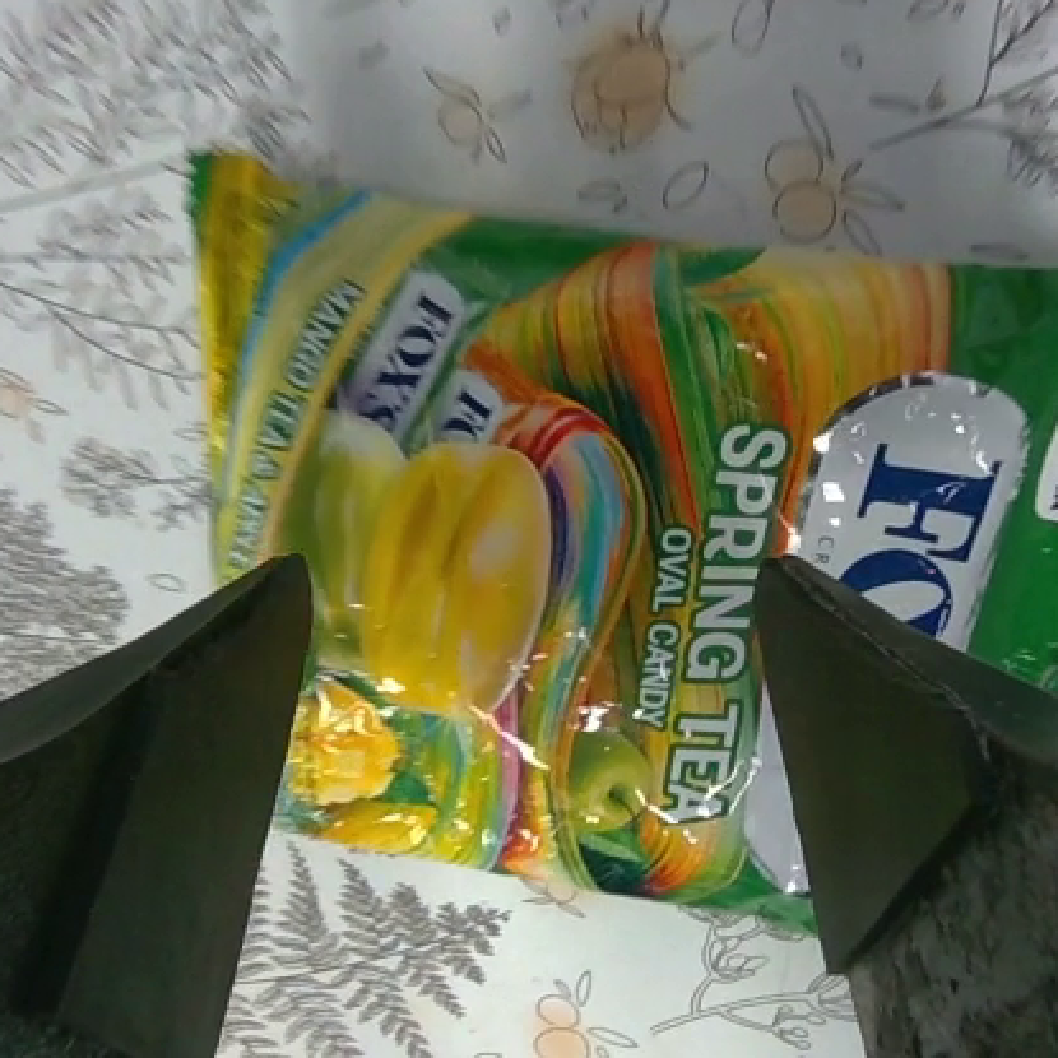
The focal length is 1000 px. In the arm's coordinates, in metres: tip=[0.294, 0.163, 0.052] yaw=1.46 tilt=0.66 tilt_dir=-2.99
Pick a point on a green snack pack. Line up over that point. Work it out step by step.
Green snack pack: at (536, 444)
Where the gripper would land: (552, 548)
Error right in the image ≈ -0.003 m
Error up in the image ≈ 0.017 m
Image right, in the arm's axes = (cos(yaw), sin(yaw)) = (cos(1.46), sin(1.46)) = (0.111, 0.994)
Image up, in the arm's axes = (-sin(yaw), cos(yaw)) = (-0.994, 0.111)
Move = error right × image right + error up × image up = -0.003 × (0.111, 0.994) + 0.017 × (-0.994, 0.111) = (-0.017, -0.001) m
New position = tip + move = (0.294, 0.163) + (-0.017, -0.001) = (0.277, 0.162) m
Length of the move = √((-0.017)² + (-0.001)²) = 0.017 m
Already lined up (within 0.02 m)? 0.017 < 0.02, so yes
